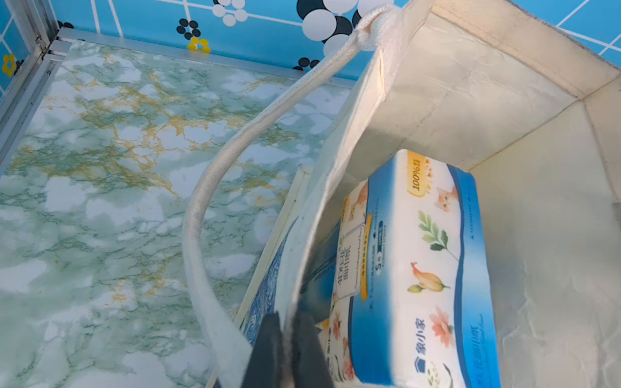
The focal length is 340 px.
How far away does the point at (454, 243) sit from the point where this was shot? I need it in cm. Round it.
That's 23 centimetres.

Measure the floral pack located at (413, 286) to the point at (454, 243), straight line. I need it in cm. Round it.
Around 4 centimetres.

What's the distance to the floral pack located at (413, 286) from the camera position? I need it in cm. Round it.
I'd estimate 21 centimetres.

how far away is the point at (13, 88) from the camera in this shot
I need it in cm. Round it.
43 centimetres or so.

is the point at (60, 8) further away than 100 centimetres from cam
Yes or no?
no

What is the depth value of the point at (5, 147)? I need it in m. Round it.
It's about 0.38 metres away.

